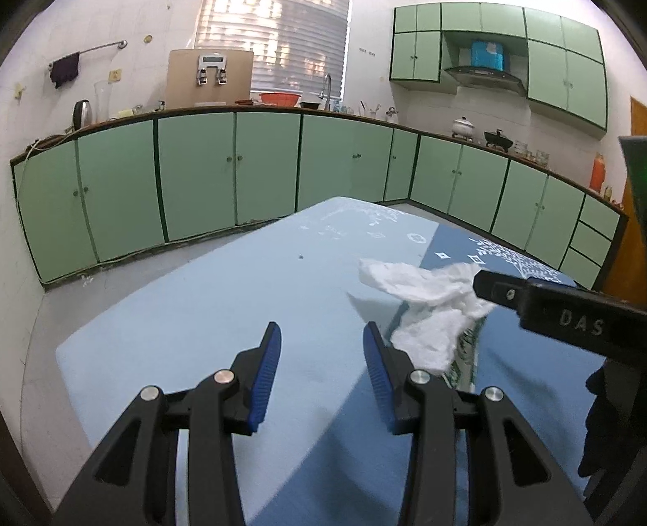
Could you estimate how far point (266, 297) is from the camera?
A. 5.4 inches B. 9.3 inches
B
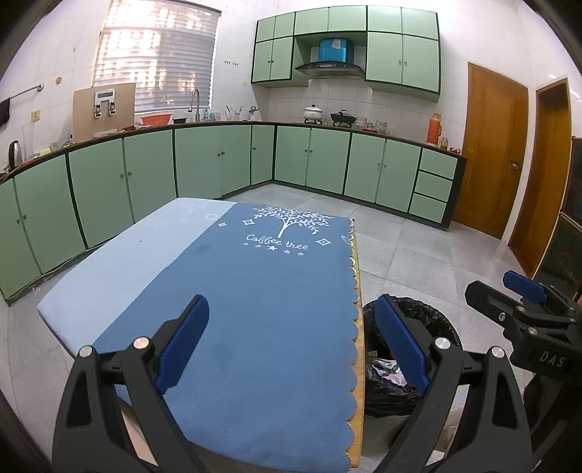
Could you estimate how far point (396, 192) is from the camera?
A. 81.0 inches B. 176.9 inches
A
